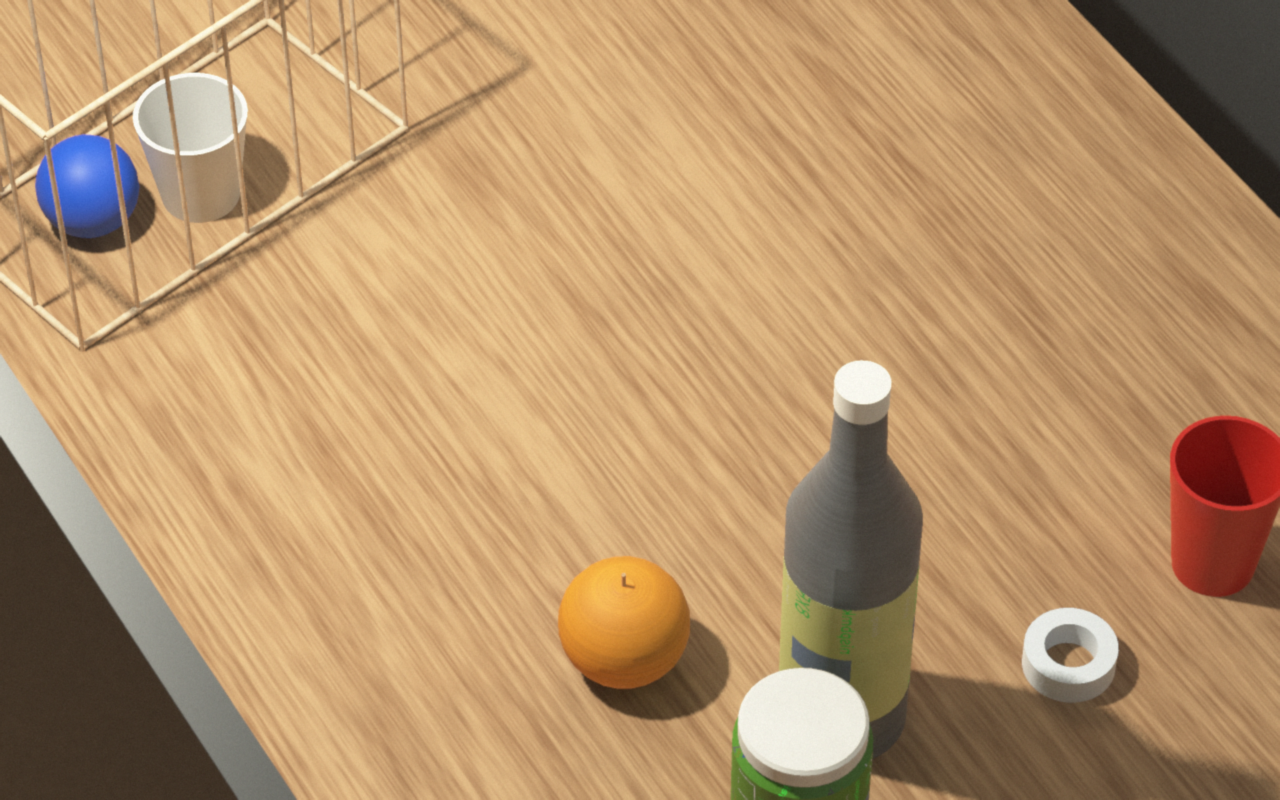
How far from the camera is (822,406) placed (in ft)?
7.998

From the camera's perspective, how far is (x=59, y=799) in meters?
1.936

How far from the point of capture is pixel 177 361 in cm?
246.3

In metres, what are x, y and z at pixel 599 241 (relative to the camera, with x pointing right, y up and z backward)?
(-0.026, 0.103, -2.528)

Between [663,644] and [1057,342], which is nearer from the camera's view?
[663,644]

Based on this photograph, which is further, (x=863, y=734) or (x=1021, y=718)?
(x=1021, y=718)

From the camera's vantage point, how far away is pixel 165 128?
2.536 meters

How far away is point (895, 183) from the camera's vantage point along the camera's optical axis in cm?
256.0

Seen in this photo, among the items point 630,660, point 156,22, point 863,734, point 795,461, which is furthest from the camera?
point 156,22

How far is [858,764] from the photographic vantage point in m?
2.112

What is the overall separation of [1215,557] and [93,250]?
75.4 cm

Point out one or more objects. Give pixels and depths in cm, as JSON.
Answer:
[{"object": "bottle", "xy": [855, 558], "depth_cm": 211.8}]

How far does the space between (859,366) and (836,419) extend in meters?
0.032

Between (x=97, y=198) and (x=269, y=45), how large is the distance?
0.216 metres

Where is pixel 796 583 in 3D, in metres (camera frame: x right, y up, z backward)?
(0.087, -0.102, -2.158)

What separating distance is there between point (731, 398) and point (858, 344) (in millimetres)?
93

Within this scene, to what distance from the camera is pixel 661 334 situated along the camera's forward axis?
2.476 metres

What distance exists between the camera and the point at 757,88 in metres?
2.616
